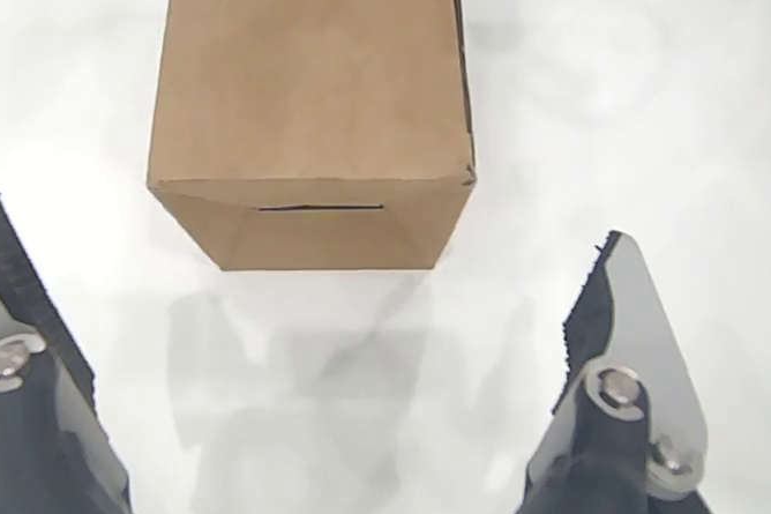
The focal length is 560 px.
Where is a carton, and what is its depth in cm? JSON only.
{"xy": [314, 77], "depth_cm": 14.2}
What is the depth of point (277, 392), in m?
0.191
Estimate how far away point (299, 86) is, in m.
0.142
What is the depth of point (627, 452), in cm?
7.2
